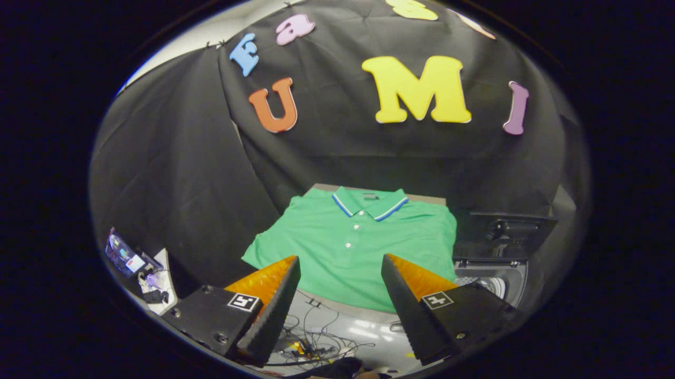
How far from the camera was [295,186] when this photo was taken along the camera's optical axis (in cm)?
99.1

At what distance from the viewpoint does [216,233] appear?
71.8 cm

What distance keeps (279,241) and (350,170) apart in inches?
22.26

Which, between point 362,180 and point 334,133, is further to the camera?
point 362,180

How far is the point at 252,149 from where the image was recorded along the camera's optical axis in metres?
0.865

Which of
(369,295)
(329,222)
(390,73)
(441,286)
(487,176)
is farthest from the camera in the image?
(487,176)

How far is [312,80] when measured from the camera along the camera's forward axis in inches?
20.53

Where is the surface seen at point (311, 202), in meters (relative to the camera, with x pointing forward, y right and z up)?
(0.415, -0.076, -0.031)

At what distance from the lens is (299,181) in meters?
0.953

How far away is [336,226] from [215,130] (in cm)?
83.7

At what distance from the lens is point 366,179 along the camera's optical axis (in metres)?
0.807

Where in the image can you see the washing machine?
[495, 279]

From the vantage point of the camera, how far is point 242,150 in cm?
82.8

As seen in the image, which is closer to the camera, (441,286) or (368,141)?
(441,286)

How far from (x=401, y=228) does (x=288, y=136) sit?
2.319 ft

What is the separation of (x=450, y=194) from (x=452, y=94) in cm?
52.3

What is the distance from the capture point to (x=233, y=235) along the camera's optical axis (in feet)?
2.703

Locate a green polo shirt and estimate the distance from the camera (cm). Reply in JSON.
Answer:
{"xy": [353, 247], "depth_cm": 28.7}

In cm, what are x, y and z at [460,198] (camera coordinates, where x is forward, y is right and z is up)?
(69.1, 58.1, -3.9)
